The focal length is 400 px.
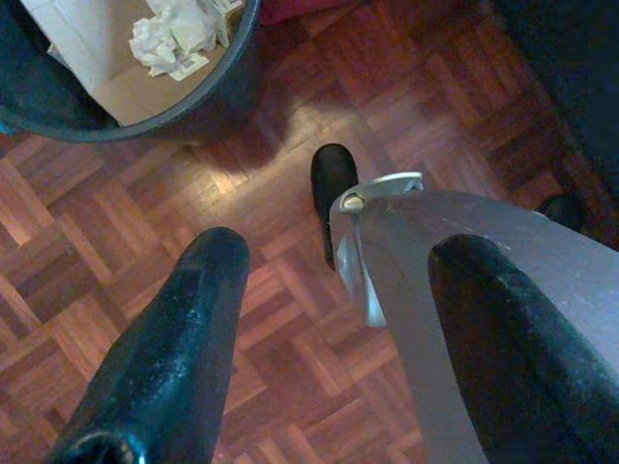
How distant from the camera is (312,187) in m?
0.60

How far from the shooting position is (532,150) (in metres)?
0.59

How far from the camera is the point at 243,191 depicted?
0.61 meters

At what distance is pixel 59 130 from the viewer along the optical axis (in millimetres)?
326

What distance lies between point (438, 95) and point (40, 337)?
74.0 centimetres

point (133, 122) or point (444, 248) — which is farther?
point (133, 122)

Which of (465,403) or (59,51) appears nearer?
(465,403)

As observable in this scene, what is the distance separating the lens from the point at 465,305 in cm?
8.5

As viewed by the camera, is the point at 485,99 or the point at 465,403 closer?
the point at 465,403

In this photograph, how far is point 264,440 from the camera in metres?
0.66

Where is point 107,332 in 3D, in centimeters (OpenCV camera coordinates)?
(-32.8, 16.5, 63.4)

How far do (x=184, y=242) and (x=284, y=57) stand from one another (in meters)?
0.32

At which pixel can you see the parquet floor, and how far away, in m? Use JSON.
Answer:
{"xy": [174, 202], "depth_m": 0.612}

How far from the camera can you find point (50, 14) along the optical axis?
402mm

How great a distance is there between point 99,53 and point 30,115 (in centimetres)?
12.5

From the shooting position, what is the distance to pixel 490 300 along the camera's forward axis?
74mm

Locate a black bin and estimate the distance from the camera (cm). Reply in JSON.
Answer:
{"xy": [208, 101], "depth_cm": 34.6}

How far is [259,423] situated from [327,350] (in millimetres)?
171

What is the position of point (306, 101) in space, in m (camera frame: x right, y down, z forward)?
(-0.007, -0.194, 0.595)
